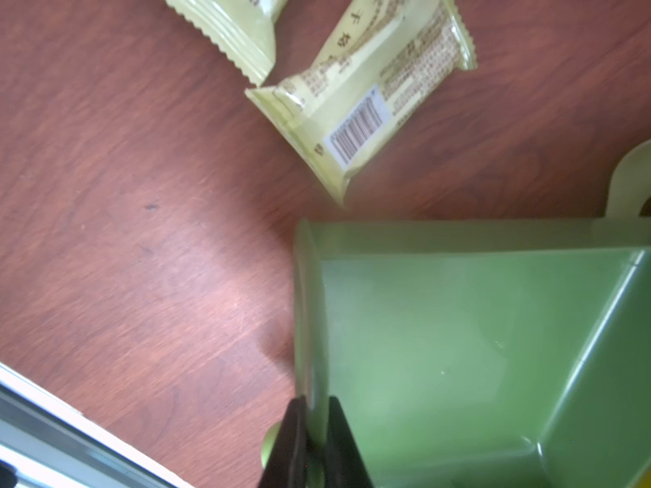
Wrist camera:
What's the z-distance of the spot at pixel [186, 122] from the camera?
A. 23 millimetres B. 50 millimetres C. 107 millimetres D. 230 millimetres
C. 107 millimetres
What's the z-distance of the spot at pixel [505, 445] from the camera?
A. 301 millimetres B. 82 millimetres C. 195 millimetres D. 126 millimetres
C. 195 millimetres
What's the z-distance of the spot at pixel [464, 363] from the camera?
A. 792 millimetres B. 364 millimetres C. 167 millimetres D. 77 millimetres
C. 167 millimetres
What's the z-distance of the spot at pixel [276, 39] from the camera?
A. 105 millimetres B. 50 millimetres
A. 105 millimetres
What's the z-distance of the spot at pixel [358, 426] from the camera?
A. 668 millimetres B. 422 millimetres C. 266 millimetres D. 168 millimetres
D. 168 millimetres
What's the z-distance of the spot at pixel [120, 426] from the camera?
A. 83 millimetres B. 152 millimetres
B. 152 millimetres
